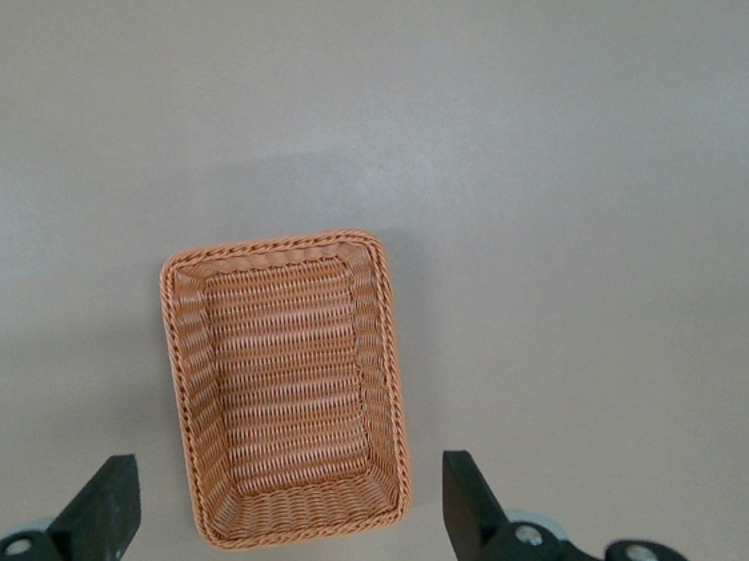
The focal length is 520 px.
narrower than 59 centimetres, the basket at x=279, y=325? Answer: Yep.
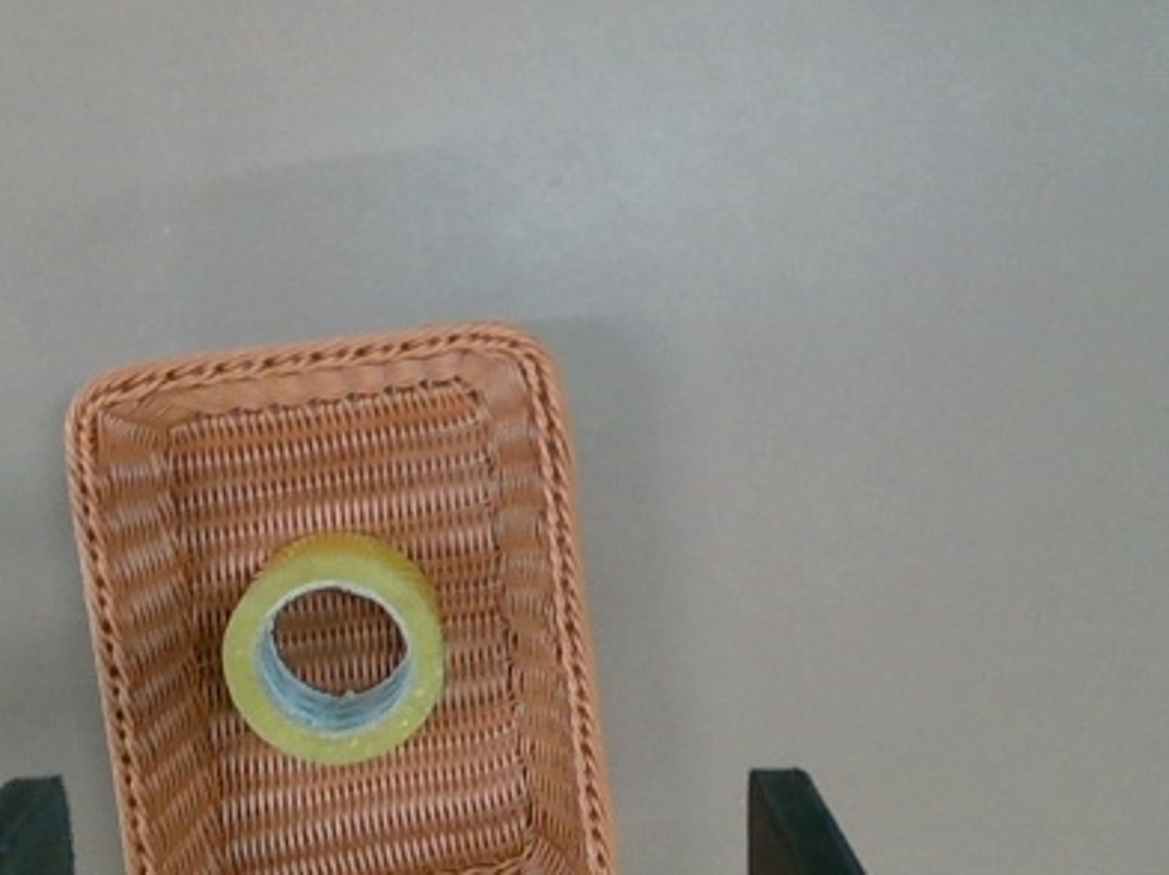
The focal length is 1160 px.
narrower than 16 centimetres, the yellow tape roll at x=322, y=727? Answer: Yep.
